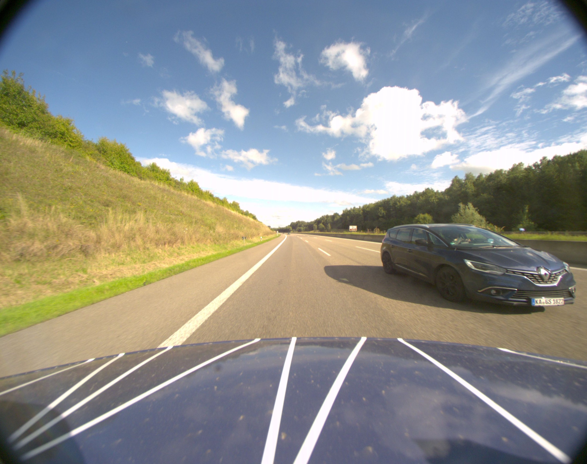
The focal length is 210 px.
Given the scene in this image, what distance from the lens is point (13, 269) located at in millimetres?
6231

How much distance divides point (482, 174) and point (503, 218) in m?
18.1

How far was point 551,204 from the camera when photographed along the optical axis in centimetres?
4640

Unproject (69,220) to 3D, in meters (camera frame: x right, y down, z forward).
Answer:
(-9.55, -0.57, 8.74)

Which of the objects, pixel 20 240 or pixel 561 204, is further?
pixel 561 204

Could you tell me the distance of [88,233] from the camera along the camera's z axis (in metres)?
9.22

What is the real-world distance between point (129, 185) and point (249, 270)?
19.9 meters

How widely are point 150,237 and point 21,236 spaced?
5520mm

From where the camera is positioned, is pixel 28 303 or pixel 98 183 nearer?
pixel 28 303

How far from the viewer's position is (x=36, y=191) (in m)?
10.6

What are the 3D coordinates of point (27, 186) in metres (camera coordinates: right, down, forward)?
(-13.61, -2.43, 10.49)

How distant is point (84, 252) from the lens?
8332 millimetres

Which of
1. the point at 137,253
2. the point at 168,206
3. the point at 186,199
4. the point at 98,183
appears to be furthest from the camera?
the point at 186,199

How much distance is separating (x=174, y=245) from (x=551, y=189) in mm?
74151

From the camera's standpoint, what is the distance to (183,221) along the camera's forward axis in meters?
21.3

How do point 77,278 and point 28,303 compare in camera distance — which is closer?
point 28,303

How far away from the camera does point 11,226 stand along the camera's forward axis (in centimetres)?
696

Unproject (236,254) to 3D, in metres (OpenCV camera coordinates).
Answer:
(-4.63, 1.58, 16.50)

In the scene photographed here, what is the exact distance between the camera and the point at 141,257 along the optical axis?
1108cm

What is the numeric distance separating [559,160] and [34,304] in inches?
3527

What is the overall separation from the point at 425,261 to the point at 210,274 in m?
7.85

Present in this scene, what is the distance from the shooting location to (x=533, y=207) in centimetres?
4755

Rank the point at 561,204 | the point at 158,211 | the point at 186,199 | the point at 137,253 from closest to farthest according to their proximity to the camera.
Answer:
the point at 137,253
the point at 158,211
the point at 186,199
the point at 561,204
